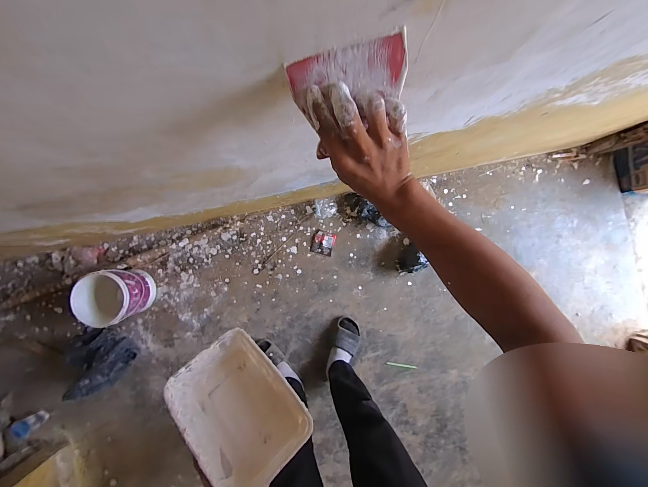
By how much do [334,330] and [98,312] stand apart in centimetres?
84.0

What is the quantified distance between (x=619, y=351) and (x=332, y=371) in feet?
3.759

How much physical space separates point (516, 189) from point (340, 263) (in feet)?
2.544

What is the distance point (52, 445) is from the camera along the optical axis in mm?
1048

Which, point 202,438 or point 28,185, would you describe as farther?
point 28,185

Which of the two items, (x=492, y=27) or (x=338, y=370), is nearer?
(x=492, y=27)

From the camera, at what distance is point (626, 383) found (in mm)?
1097

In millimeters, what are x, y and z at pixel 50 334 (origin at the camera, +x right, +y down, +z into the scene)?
(-1058, 351, 1081)

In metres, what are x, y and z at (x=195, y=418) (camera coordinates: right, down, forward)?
(-0.166, 0.226, 0.362)

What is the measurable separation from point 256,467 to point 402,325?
896 millimetres

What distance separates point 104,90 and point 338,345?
1007 millimetres

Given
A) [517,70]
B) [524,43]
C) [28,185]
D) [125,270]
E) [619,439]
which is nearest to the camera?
[524,43]

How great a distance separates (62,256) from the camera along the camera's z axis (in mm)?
1065

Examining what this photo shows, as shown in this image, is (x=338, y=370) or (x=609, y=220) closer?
(x=338, y=370)

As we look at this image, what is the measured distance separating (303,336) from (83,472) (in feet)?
3.081

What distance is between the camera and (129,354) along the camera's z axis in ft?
3.449

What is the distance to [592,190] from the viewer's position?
1.165m

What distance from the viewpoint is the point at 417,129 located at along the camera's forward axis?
0.568 m

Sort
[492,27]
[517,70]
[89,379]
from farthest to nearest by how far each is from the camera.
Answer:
[89,379], [517,70], [492,27]

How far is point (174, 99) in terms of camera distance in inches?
12.08

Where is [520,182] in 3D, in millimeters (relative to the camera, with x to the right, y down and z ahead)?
(809, -250, 1148)

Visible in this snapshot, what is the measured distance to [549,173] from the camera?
115.9 cm

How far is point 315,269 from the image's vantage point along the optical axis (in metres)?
1.135
